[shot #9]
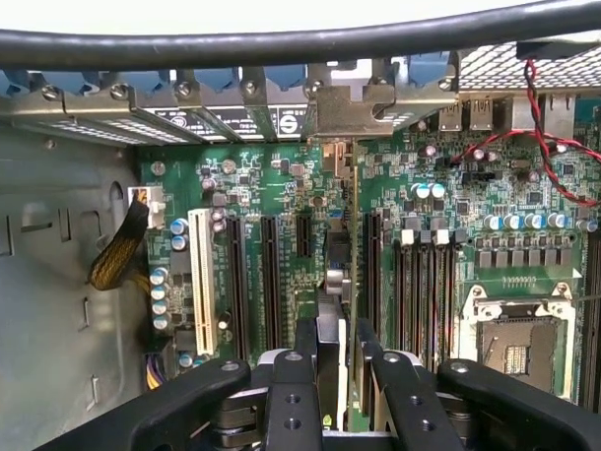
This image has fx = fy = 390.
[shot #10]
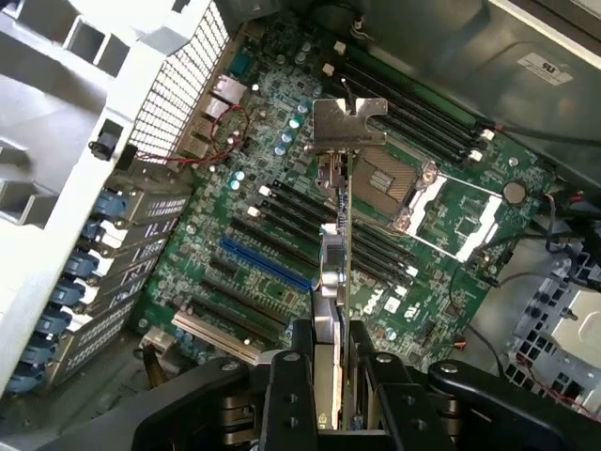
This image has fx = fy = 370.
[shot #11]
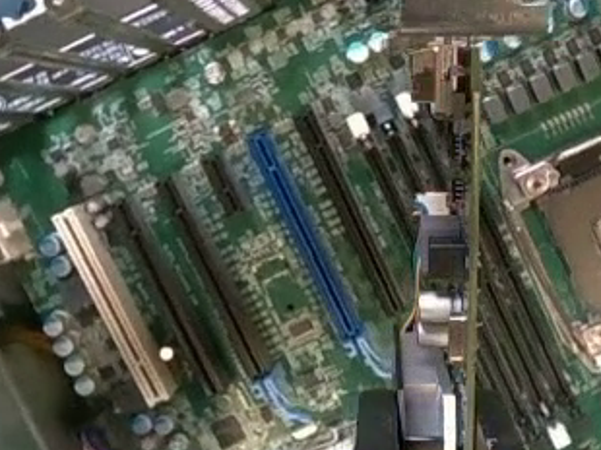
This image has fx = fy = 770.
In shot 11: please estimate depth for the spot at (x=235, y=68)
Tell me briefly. About 308 mm from the camera.
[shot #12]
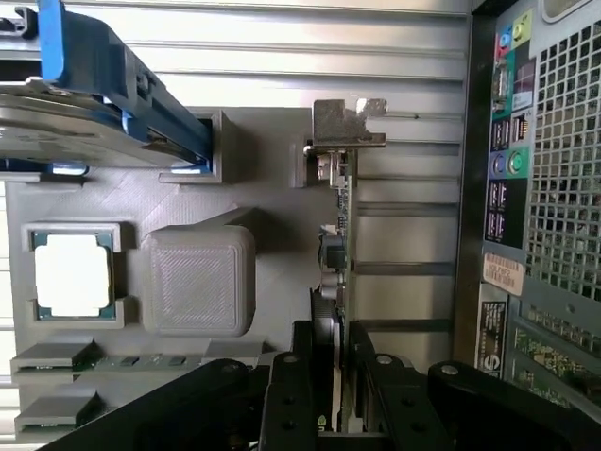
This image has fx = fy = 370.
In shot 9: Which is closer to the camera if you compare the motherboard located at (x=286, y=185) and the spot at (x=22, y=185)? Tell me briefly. Going with the spot at (x=22, y=185).
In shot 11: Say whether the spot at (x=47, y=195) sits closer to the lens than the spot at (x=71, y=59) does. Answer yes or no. no
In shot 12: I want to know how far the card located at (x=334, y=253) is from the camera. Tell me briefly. The depth is 150 mm.
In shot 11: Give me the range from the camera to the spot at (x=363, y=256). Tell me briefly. That's 304 mm.
